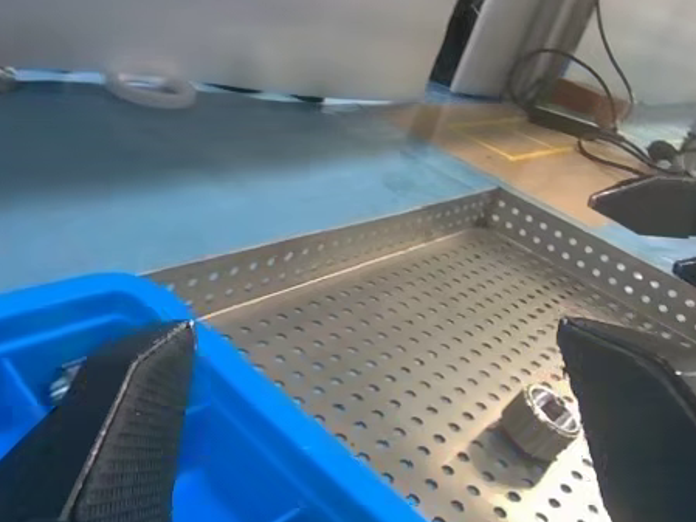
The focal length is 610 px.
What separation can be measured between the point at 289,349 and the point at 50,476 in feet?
0.902

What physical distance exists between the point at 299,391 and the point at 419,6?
707 mm

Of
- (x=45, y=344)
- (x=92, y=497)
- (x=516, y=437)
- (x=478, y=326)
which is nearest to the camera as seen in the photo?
(x=92, y=497)

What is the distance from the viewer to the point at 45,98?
1.836ft

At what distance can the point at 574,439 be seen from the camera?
308mm

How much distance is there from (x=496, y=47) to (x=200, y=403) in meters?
1.032

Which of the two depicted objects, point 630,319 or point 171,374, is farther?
point 630,319

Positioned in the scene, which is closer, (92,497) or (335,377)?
(92,497)

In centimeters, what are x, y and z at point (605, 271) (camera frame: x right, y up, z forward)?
(22.1, -1.0, 53.5)

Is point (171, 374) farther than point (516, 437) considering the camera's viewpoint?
No

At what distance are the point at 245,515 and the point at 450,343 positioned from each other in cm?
20.7

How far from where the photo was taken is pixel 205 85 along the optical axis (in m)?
0.713

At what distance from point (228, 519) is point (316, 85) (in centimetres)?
66.9

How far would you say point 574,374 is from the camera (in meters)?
0.102

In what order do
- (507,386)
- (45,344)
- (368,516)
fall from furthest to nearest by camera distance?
(507,386)
(45,344)
(368,516)

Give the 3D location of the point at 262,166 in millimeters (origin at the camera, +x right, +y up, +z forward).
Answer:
(-81, 88, 568)

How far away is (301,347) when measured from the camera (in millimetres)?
338

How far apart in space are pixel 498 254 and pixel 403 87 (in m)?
0.462

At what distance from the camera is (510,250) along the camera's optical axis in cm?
55.9

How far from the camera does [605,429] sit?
3.56 inches

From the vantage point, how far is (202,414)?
0.718 feet

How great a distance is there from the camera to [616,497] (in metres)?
0.086

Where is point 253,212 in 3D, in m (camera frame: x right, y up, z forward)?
(-0.075, 0.037, 0.474)
